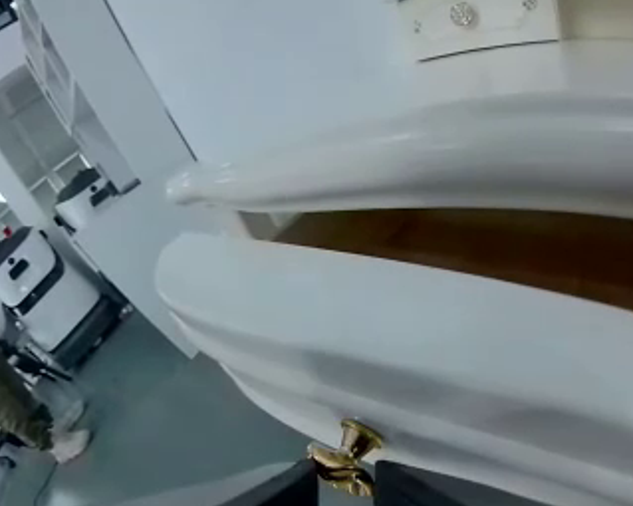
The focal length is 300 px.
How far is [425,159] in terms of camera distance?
8.5cm

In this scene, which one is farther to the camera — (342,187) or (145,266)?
(145,266)

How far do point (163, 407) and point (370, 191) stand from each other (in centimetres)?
144.2

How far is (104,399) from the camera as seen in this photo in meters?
1.424

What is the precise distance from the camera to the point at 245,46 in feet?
2.301

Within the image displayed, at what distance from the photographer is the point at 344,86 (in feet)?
1.955

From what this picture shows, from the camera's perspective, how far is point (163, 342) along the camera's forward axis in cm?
160.3

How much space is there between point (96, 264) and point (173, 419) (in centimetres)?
69.5

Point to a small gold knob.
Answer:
[350,457]

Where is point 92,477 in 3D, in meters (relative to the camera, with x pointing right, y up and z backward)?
(-1.085, -0.972, -0.982)

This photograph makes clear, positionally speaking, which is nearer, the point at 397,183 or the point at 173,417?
the point at 397,183

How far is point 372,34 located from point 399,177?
538 mm

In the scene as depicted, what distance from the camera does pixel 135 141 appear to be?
44.06 inches

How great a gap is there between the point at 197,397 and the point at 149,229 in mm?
724

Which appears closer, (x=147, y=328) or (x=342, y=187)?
(x=342, y=187)

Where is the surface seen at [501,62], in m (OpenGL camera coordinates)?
(0.182, 0.206, -0.259)

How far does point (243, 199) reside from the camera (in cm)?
16.4

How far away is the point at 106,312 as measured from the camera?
6.915 ft
